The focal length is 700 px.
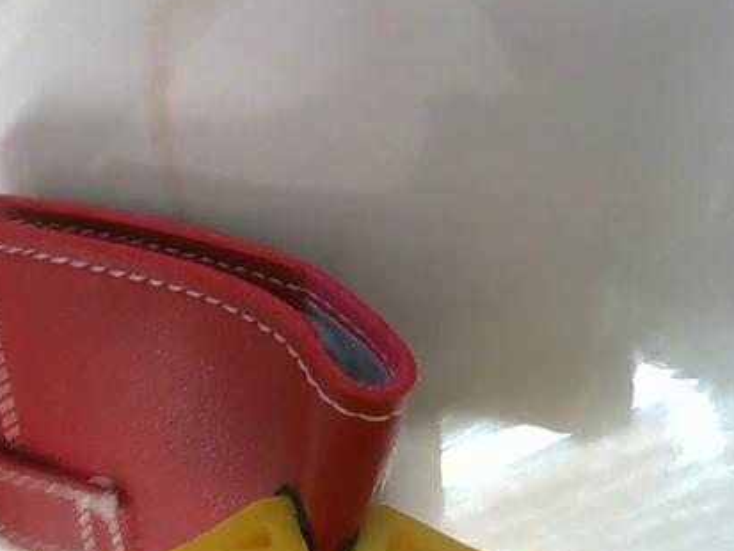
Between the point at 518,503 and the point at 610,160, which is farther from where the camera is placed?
the point at 518,503

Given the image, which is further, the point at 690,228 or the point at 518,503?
the point at 518,503

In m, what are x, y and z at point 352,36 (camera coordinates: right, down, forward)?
(-0.002, -0.029, 0.084)

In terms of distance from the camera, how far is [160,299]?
9.2 centimetres

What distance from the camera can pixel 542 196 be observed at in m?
0.086

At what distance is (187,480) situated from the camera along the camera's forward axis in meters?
0.102

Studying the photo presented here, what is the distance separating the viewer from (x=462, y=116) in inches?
3.34

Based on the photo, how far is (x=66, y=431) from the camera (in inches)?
4.26

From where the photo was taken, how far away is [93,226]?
9.9cm

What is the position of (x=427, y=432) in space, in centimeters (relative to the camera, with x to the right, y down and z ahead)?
(0.9, 2.4, 10.5)

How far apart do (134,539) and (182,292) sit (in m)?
0.049

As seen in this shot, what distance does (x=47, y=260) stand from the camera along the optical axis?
96 millimetres

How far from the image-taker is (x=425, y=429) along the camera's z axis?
0.342 feet

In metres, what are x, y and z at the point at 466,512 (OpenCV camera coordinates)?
(0.015, 0.037, 0.109)

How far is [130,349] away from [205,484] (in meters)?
0.023

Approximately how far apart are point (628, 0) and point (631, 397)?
0.160 ft

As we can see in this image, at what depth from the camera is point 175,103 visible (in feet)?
0.310

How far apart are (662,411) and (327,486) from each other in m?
0.045

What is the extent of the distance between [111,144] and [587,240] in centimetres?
6.7

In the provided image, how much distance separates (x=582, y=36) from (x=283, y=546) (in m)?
0.065
